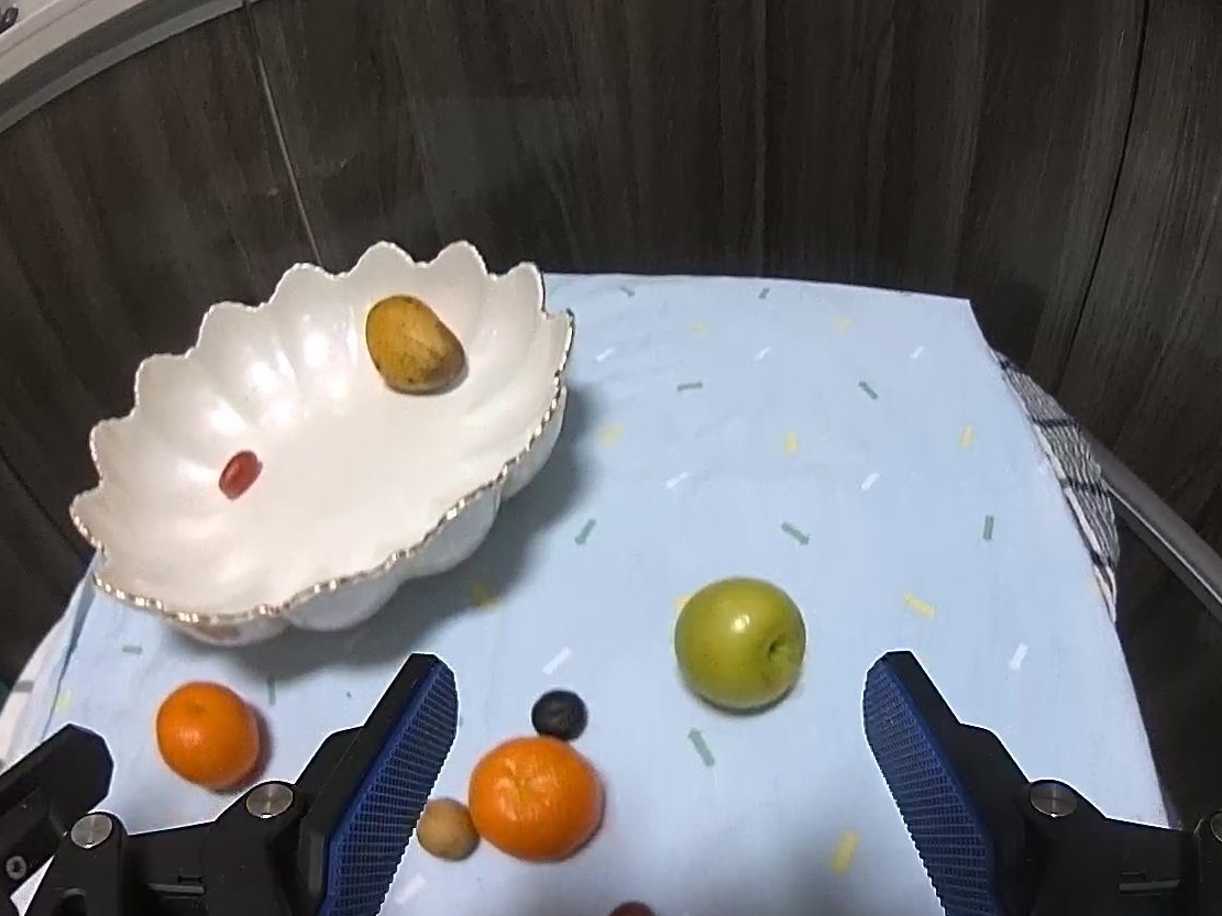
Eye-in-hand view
- Someone facing the camera is told to glance toward the white scalloped bowl at pixel (x=376, y=489). With 12 o'clock straight ahead, should they glance nearer 3 o'clock or 9 o'clock?
Options: 9 o'clock | 3 o'clock
- 3 o'clock
- Want the white scalloped bowl at pixel (x=376, y=489) closer to the image centre? Push it from which side, right or left?
Options: right | left
- left
